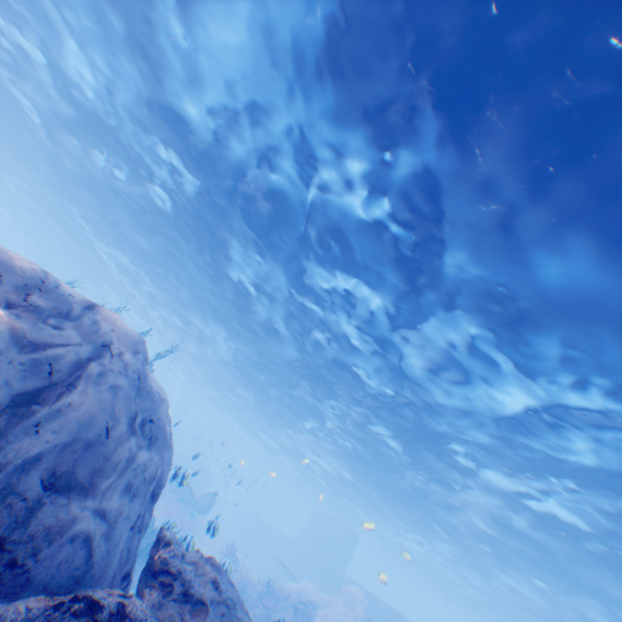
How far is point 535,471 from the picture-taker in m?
13.3

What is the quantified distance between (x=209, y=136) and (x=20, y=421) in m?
11.0

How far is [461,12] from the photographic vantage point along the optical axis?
227 inches

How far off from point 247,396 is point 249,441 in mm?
22756

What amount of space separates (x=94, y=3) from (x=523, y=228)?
50.4 ft

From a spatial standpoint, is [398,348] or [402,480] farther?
[402,480]

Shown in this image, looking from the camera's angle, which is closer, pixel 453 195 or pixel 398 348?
pixel 453 195

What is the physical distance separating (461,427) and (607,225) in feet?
34.8

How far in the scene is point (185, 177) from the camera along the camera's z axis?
14023mm

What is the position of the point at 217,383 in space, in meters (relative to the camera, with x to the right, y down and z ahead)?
(-11.20, 8.64, 37.12)

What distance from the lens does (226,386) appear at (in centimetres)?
3528

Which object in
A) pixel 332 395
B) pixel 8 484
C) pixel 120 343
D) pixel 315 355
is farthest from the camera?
pixel 332 395

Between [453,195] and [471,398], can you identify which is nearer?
[453,195]

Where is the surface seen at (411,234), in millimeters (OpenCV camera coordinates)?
(3030, -2298, 9367)

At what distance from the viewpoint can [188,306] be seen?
25.2 meters

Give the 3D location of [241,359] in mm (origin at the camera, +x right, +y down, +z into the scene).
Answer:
(-5830, 4036, 26094)

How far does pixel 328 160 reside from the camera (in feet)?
30.7

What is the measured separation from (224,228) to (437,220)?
10053mm

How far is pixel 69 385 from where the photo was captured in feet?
14.3

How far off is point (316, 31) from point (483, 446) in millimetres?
16600

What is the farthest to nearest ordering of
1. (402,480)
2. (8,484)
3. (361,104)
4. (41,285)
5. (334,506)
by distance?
(334,506)
(402,480)
(361,104)
(41,285)
(8,484)

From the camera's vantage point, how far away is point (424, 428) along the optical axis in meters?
16.3

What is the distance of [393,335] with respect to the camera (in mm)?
12906
